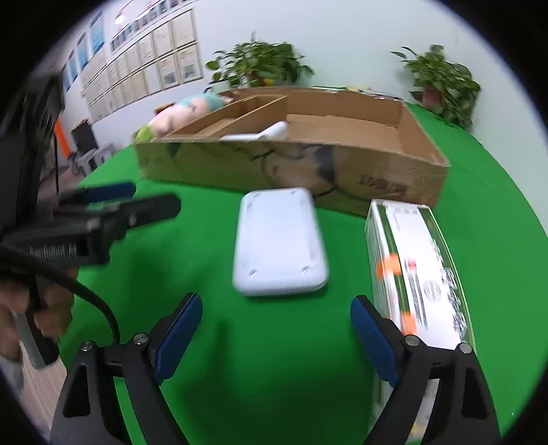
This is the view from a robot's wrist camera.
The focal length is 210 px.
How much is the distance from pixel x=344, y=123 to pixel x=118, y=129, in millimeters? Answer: About 2750 mm.
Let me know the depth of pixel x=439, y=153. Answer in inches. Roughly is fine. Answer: About 6 in.
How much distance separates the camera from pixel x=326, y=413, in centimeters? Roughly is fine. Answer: About 9 cm.
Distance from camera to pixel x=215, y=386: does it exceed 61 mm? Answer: Yes.
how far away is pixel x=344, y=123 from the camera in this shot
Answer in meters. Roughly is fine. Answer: About 0.39 m.
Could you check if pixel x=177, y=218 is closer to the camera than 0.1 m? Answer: No.
